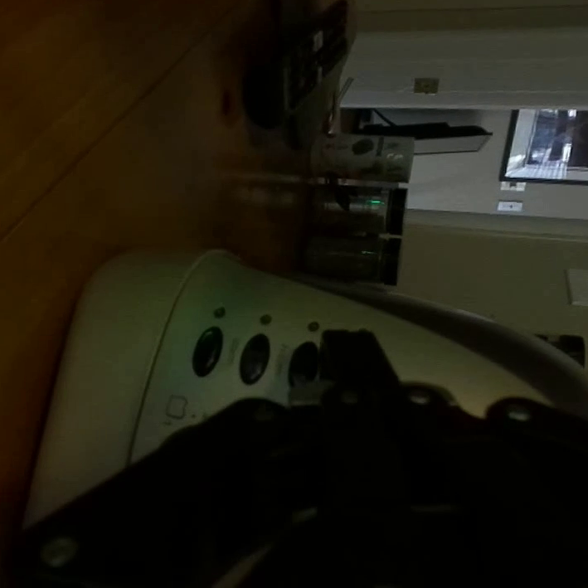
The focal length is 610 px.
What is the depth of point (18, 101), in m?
0.185
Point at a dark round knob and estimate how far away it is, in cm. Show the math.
Location: (210, 342)
Endpoints: (200, 377), (214, 326)
Size in the image = sqrt((214 - 200)^2 + (377 - 326)^2) = 53 px
Actual size: about 1.7 cm
Depth = focal length * actual size / size in the image = 610 * 1.7 / 53 = 19.6 cm
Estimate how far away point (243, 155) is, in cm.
38.7
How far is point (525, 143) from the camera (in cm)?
267.1
